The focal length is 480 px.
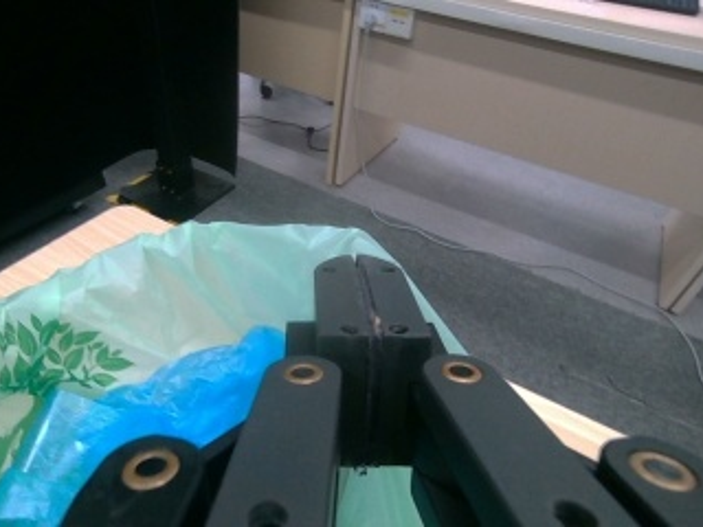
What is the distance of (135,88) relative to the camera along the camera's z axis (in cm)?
144.5

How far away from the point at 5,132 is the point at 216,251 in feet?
4.321

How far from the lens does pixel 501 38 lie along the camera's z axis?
1351 millimetres

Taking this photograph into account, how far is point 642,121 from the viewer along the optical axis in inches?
51.84

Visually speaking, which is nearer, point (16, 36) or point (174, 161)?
point (16, 36)

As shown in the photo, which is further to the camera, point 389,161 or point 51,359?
point 389,161

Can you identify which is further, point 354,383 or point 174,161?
point 174,161

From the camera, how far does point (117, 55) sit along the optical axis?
1.330 meters

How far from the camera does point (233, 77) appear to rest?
1.339m

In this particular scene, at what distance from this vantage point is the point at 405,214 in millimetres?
1774

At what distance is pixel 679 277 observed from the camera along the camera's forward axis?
1.517 m

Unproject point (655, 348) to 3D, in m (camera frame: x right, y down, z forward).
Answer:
(0.863, 0.241, 1.434)

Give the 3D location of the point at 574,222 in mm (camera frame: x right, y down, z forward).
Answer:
(839, -154, 1883)

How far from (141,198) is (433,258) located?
3.325 ft

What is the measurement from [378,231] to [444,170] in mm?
564

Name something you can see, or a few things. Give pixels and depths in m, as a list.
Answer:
- green bag [163,273]: 0.190 m

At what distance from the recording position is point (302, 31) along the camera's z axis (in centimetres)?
158.5

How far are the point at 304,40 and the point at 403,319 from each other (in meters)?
1.705
